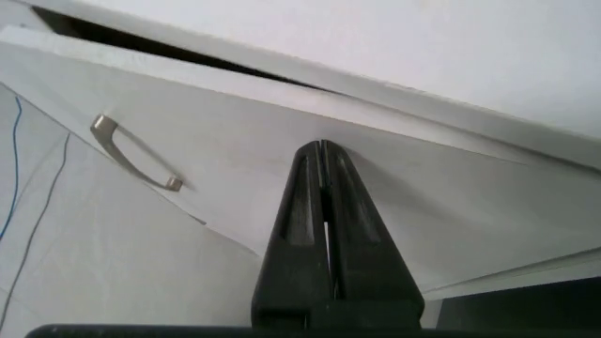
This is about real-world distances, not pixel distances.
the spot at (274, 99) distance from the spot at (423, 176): 6.9 cm
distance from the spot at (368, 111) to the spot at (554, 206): 7.5 cm
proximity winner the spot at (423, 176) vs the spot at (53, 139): the spot at (423, 176)
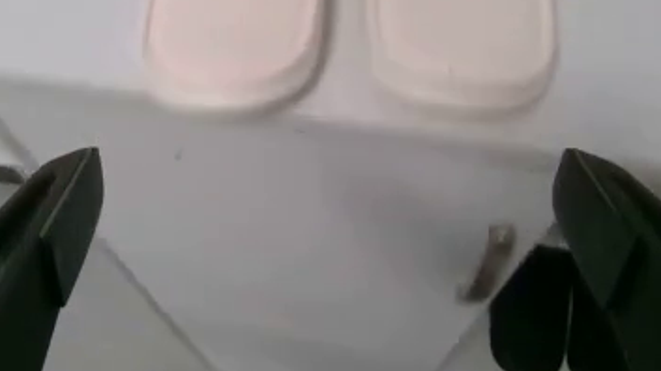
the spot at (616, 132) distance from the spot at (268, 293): 27.5 cm
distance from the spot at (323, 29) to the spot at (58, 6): 12.6 cm
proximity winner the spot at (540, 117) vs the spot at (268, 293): the spot at (540, 117)
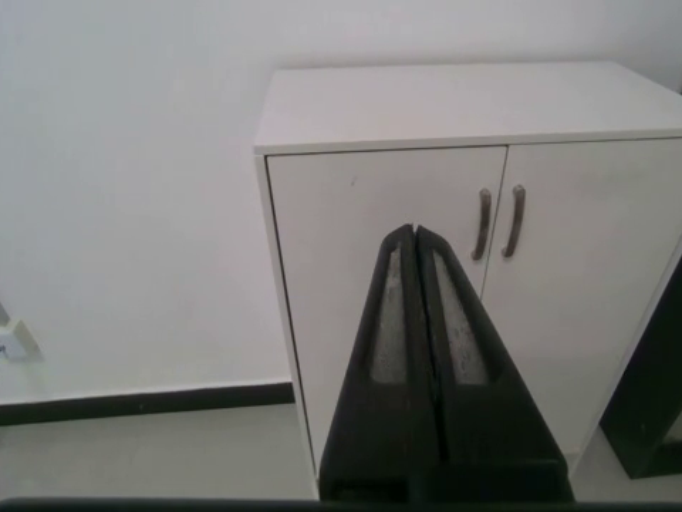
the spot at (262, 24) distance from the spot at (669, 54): 69.5 cm
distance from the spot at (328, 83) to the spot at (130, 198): 44.1 cm
